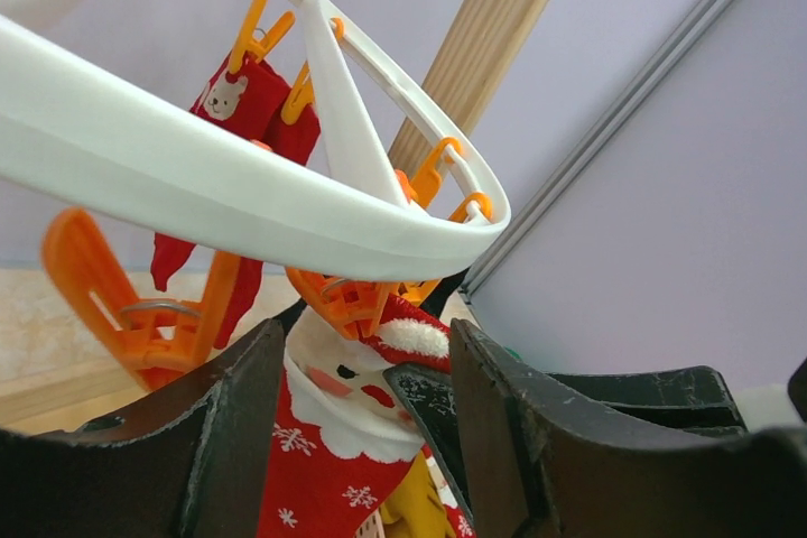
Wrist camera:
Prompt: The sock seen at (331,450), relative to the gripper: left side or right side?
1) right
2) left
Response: 2

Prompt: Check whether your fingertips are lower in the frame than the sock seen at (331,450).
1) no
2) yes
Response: 1

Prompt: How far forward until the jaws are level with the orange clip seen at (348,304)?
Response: 0.6in

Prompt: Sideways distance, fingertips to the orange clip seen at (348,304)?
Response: Left 0.2in

